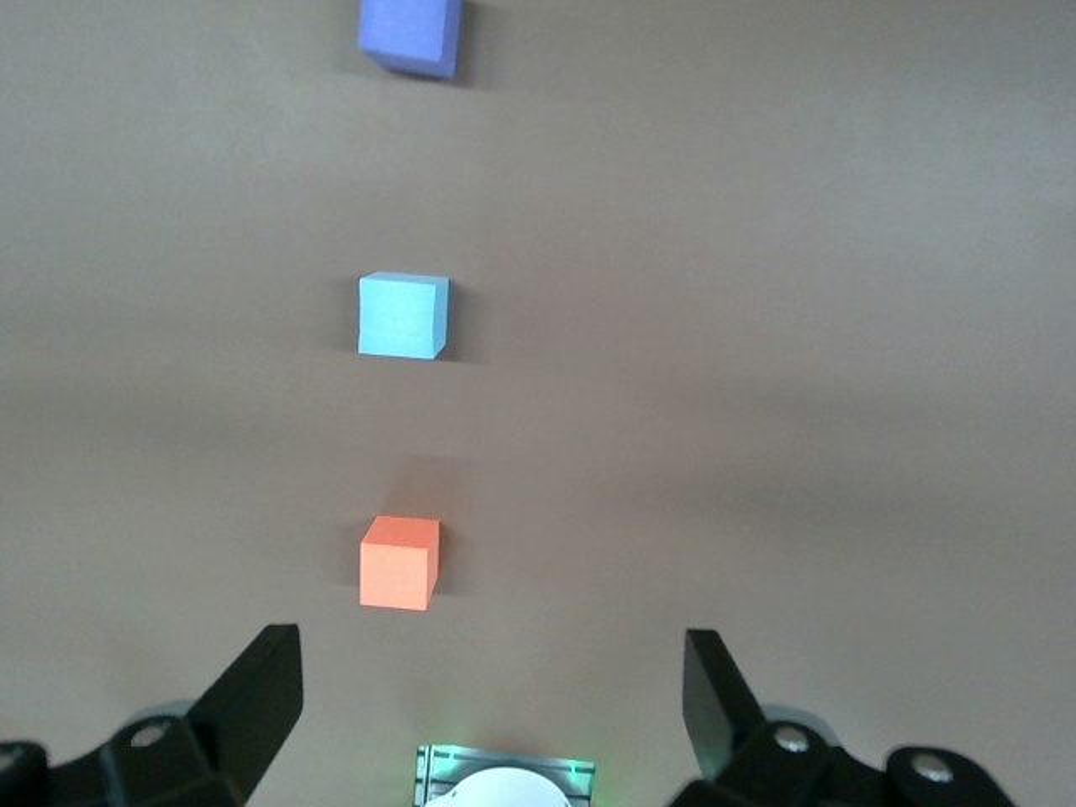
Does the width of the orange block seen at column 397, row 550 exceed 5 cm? yep
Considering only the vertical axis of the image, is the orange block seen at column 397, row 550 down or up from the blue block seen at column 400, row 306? down
